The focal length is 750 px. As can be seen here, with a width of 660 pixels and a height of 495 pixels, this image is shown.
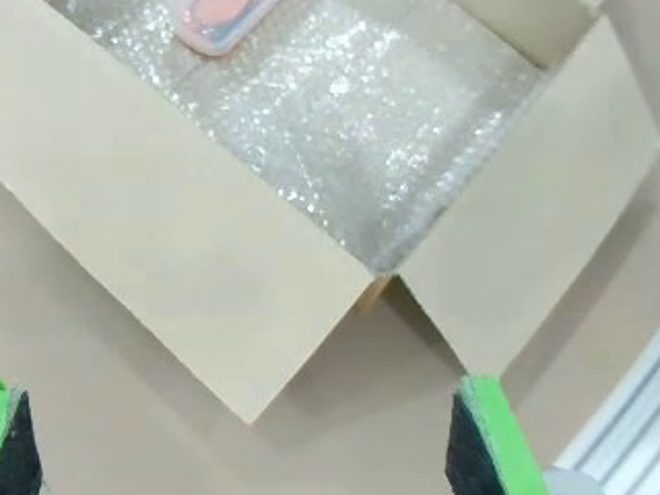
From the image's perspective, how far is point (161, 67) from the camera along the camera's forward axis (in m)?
0.56

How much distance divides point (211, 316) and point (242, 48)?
225 millimetres

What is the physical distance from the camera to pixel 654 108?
0.59m

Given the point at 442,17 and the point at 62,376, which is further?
the point at 442,17

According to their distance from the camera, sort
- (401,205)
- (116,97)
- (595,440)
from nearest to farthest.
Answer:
(116,97) → (401,205) → (595,440)

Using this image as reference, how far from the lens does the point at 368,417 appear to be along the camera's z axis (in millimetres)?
506

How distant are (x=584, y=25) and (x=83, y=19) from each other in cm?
39.1

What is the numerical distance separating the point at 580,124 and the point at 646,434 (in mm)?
341

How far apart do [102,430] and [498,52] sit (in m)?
0.42

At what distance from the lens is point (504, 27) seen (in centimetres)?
57.6

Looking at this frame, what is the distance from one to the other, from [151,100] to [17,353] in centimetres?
21.0

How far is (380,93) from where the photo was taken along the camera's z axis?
0.57 metres

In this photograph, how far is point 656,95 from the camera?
0.59 meters

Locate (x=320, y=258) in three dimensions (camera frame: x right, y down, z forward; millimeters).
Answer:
(-5, 7, 436)

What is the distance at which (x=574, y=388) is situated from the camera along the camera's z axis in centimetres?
52.2

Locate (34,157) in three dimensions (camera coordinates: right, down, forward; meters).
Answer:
(-0.206, -0.062, 0.490)

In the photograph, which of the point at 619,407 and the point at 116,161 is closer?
the point at 116,161

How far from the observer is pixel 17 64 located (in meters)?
0.48

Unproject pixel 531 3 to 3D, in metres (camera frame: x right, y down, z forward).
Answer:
(0.158, -0.182, 0.537)

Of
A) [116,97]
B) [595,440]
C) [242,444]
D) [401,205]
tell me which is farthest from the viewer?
[595,440]

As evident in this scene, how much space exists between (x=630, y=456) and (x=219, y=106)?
19.29 inches

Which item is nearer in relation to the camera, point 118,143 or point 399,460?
point 118,143

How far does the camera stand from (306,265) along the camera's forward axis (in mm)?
439
